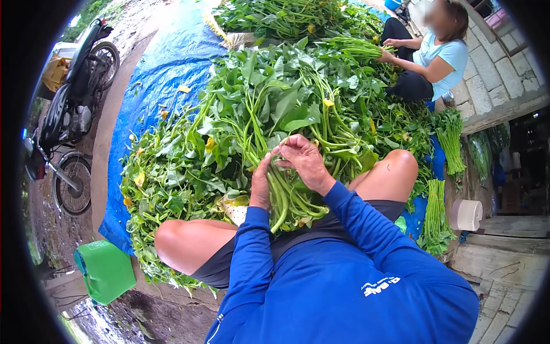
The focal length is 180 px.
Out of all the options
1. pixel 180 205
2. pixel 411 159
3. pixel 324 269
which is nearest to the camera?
pixel 324 269

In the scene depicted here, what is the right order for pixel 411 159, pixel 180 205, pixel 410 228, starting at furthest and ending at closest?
pixel 410 228, pixel 180 205, pixel 411 159

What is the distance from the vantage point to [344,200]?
0.378 m

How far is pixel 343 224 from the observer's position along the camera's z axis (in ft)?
1.299

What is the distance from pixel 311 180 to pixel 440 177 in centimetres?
113.0

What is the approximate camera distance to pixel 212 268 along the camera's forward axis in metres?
0.350

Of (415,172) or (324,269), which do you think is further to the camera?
(415,172)

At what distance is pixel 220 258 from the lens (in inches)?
14.42

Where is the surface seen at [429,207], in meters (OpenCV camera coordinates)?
(0.872, 0.193, 0.853)

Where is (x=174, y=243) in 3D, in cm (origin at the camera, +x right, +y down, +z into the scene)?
(-26.8, 15.2, 31.9)

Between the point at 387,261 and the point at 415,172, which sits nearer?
the point at 387,261

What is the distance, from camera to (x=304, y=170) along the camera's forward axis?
39.1 cm

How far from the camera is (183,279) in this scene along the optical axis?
24.66 inches

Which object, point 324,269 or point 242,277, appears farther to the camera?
point 242,277

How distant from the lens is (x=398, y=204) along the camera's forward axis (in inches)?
17.31

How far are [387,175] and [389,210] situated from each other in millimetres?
101

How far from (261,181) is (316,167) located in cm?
14.8

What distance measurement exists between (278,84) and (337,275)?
0.470 metres

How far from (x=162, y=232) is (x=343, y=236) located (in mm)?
444

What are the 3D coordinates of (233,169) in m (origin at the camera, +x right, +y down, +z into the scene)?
(-0.258, -0.036, 0.753)

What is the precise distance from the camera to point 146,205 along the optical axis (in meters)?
0.505

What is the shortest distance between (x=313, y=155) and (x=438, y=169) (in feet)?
3.614

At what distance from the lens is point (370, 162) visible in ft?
1.615
